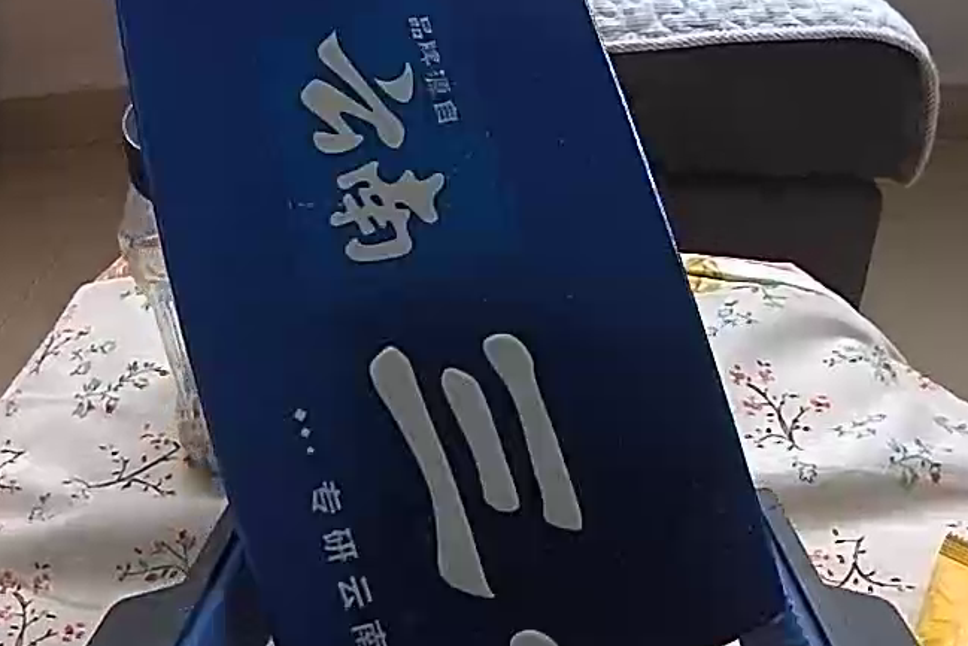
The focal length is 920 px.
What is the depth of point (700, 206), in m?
0.677
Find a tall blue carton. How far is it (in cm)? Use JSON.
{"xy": [460, 385], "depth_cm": 9.6}
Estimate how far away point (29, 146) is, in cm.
128.5
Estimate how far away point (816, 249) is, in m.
0.702
